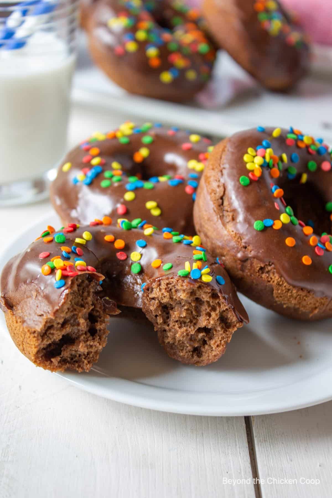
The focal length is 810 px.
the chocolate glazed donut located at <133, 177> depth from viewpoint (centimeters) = 42.5
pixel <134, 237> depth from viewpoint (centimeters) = 36.8
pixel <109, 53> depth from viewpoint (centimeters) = 56.3
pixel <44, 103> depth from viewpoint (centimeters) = 47.8
